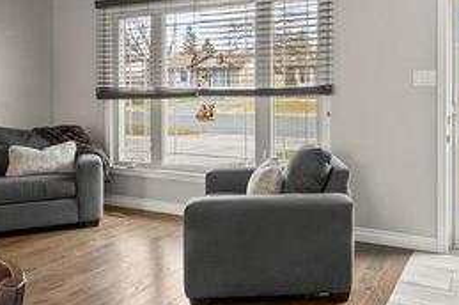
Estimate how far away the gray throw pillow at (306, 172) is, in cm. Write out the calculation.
Edge pixels: (286, 169), (331, 169)
True size ≈ 27.6 cm
Size in pixels = 331 - 286 = 45 px
Focal length ≈ 450 px
Depth = focal length · true size / size in pixels = 450 · 27.6 / 45 = 276.0 cm
